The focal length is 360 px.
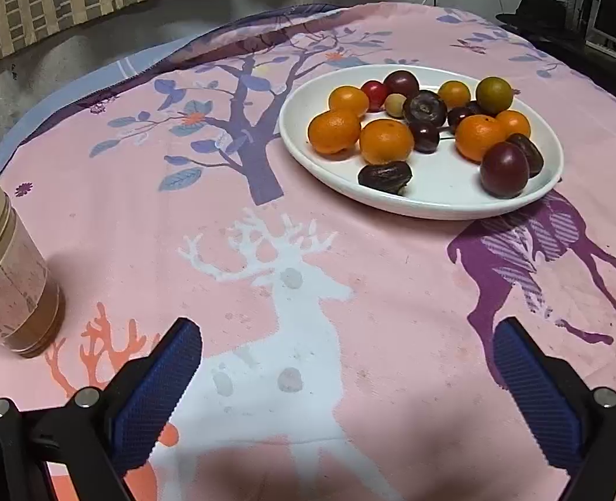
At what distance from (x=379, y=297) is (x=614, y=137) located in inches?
14.88

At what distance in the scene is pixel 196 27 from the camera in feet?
3.00

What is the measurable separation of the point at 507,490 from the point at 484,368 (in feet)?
0.23

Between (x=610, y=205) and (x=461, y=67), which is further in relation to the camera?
(x=461, y=67)

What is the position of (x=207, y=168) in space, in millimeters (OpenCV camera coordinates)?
(-91, -71, 307)

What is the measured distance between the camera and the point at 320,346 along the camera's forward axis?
0.19m

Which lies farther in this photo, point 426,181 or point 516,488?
point 426,181

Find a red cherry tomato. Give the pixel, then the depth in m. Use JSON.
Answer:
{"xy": [374, 91], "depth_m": 0.326}

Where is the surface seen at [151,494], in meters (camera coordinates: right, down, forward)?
(-0.081, 0.123, 0.138)

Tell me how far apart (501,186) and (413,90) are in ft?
0.51

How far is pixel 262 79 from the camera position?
1.394 ft

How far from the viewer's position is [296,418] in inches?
6.52

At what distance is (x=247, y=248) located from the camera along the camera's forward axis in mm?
241

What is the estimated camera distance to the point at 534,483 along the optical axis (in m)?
0.12

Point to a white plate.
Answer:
(444,197)

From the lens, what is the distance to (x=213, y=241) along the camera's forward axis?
24.7cm

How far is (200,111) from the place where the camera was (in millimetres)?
381

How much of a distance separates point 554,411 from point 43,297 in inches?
10.39

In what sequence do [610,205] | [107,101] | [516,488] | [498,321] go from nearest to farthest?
[516,488], [498,321], [610,205], [107,101]
